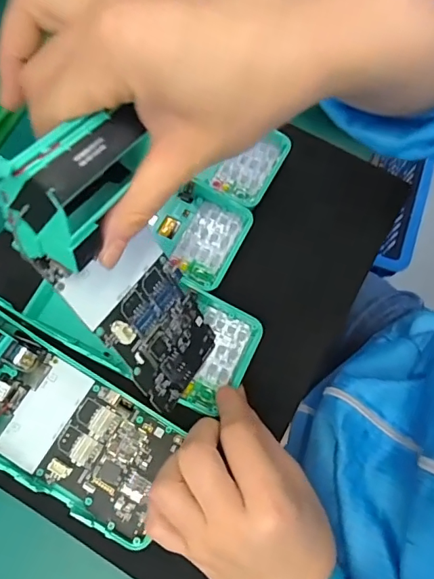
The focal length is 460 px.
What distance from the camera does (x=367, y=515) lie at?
1.017 feet

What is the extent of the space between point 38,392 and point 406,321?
1.165 ft

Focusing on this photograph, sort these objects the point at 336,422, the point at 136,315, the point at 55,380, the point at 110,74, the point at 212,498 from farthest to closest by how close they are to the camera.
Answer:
the point at 336,422
the point at 55,380
the point at 136,315
the point at 212,498
the point at 110,74

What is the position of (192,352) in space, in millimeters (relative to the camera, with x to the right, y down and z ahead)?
(-16, 42, 298)

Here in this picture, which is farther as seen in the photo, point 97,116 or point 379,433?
point 379,433

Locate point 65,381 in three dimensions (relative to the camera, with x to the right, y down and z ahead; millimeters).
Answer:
(-100, 61, 298)

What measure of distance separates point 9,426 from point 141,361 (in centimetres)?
10.0

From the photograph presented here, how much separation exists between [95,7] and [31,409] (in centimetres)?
22.8

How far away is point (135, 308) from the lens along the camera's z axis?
263 mm

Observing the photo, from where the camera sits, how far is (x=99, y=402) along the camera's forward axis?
0.295m

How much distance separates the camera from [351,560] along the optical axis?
0.992 ft

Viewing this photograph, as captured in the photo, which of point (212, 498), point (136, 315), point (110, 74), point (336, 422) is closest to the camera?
point (110, 74)

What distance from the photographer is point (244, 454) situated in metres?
0.244

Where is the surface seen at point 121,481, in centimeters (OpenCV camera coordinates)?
(-5.9, 11.9, 27.9)

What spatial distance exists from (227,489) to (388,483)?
0.145 meters

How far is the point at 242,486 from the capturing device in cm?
23.8

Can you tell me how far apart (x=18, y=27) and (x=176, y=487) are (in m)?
0.230

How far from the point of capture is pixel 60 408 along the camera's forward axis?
292mm

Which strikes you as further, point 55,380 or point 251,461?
point 55,380

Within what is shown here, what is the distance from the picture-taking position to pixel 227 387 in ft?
0.968

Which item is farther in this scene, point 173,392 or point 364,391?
point 364,391

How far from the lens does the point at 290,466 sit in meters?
0.276

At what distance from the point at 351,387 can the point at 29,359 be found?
0.761 ft
